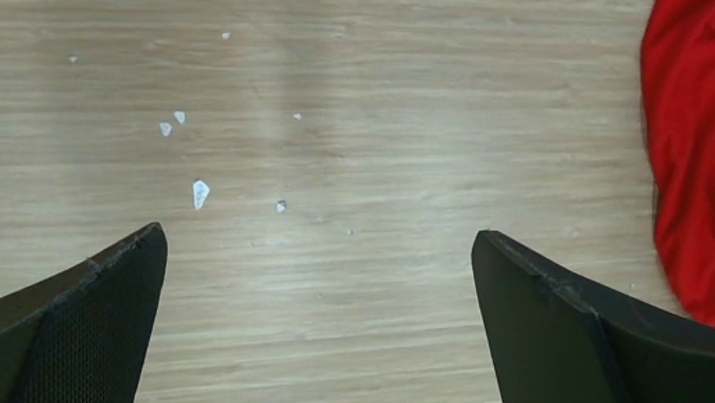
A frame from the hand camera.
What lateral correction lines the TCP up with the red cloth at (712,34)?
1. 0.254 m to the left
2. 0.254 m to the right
2.
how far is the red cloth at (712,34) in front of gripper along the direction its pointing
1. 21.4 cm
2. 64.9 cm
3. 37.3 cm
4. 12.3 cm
1.
